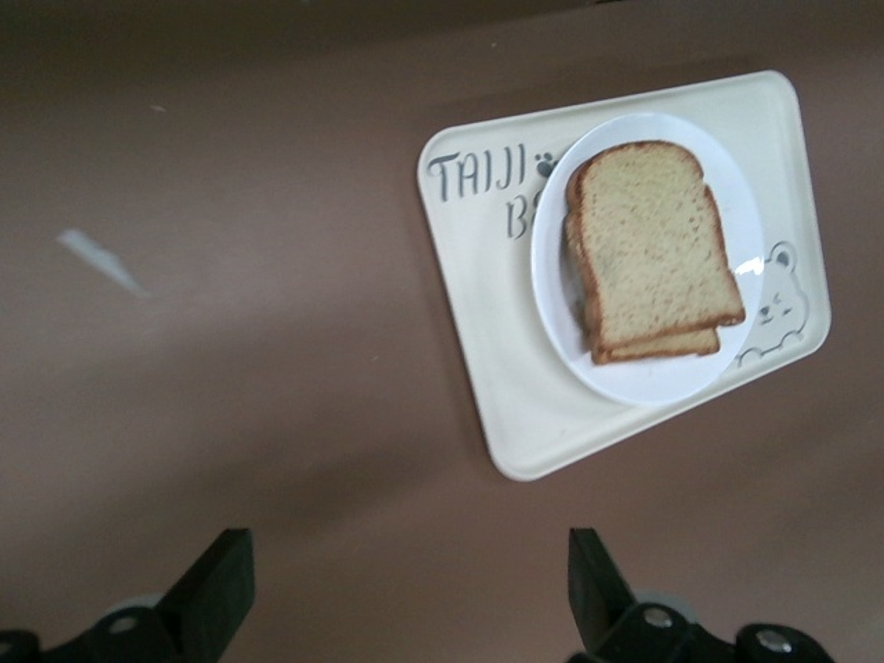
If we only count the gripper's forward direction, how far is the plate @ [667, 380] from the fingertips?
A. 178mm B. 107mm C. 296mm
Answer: C
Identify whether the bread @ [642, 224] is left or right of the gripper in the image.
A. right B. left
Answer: A
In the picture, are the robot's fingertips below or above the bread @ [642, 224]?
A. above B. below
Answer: B
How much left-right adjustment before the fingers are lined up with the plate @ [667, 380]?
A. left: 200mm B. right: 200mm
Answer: B
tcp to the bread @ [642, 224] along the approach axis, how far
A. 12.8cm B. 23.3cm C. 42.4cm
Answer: B
